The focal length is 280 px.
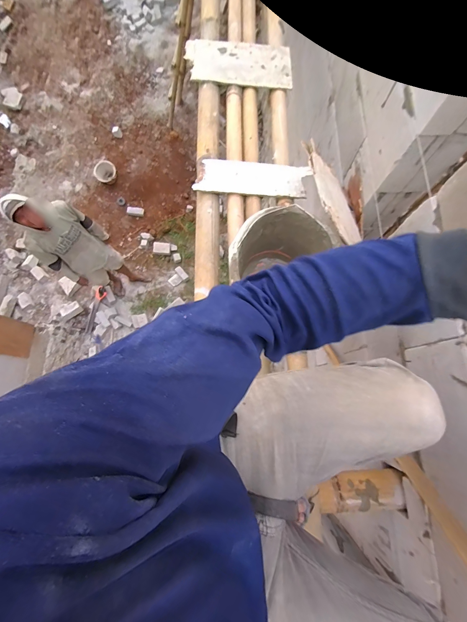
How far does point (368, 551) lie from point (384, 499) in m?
0.323

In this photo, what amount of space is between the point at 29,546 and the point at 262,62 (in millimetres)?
1391

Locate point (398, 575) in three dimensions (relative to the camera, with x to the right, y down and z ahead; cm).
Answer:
(42.1, 67.5, 71.3)

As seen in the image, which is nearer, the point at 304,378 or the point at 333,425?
the point at 333,425

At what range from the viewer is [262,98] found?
104.7cm

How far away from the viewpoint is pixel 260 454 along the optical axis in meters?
0.436

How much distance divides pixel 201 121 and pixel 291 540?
1.161 metres

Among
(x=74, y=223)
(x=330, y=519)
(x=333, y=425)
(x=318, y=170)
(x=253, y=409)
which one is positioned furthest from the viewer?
(x=74, y=223)

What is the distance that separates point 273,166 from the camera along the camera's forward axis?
929 millimetres

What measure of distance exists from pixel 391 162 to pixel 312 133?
2.853ft

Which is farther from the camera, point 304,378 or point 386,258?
point 304,378

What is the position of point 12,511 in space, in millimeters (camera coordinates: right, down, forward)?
(-76, 69, 96)

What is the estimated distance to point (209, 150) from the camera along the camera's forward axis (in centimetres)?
93.6

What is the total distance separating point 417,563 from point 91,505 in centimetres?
86.2

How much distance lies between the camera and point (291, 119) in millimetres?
1902

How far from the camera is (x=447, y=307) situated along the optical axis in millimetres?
211

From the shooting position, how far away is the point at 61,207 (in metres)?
1.983

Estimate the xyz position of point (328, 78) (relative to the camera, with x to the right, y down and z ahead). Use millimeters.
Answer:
(411, -1004, 1208)

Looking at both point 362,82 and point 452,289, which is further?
point 362,82

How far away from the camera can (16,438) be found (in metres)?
0.114

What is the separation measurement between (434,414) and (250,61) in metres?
1.269

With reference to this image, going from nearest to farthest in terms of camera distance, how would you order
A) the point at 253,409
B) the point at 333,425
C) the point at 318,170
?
the point at 333,425
the point at 253,409
the point at 318,170

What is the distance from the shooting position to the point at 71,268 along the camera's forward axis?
7.967 ft
